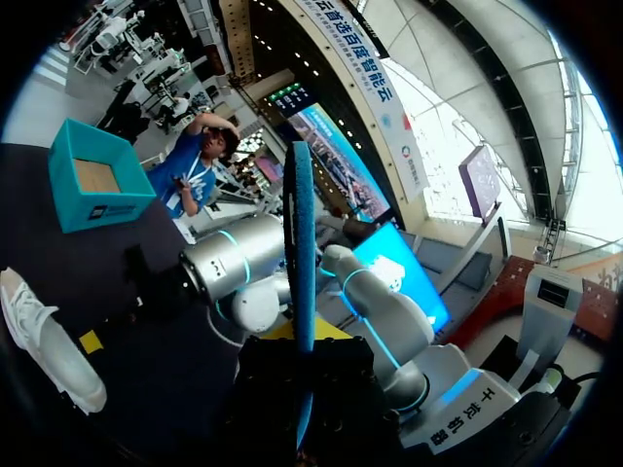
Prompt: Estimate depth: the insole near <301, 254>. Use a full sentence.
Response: The depth of the insole near <301, 254> is 7.0 centimetres.

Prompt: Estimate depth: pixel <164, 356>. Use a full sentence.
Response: The depth of pixel <164, 356> is 36.5 centimetres.

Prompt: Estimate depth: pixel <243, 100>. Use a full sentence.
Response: The depth of pixel <243, 100> is 651.7 centimetres.

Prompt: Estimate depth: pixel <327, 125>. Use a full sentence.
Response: The depth of pixel <327, 125> is 698.7 centimetres.

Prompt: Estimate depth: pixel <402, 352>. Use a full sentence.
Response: The depth of pixel <402, 352> is 27.4 centimetres.

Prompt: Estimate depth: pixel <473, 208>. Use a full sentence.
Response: The depth of pixel <473, 208> is 158.9 centimetres.

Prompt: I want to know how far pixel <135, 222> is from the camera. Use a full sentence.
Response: The range from the camera to pixel <135, 222> is 56.2 centimetres.

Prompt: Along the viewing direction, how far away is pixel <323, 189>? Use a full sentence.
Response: Pixel <323, 189> appears at a camera distance of 762.7 centimetres.

